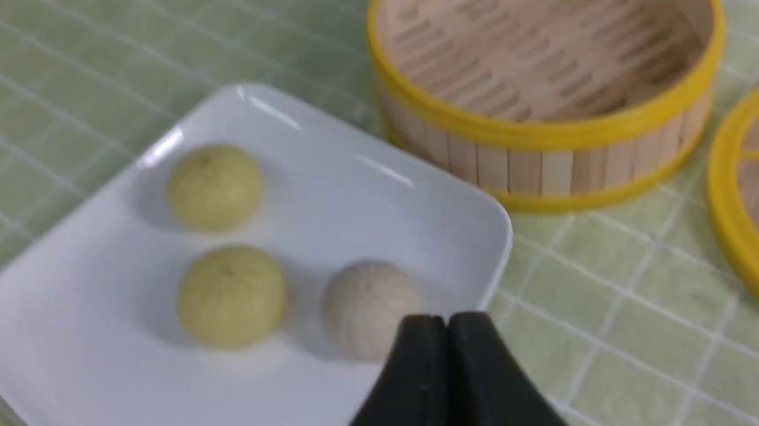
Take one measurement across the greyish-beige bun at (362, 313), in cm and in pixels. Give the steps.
True size ~ 5.1 cm
Endpoints: (335, 344), (402, 270)
Size in pixels = sqrt((402 - 335)**2 + (344 - 270)**2) = 100 px
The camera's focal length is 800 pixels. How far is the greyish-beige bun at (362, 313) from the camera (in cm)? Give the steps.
Distance = focal length * true size / size in pixels = 800 * 5.1 / 100 = 40.8 cm
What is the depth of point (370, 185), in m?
0.499
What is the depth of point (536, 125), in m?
0.438
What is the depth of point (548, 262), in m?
0.455
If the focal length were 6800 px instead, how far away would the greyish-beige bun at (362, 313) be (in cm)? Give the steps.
Distance = focal length * true size / size in pixels = 6800 * 5.1 / 100 = 346.8 cm
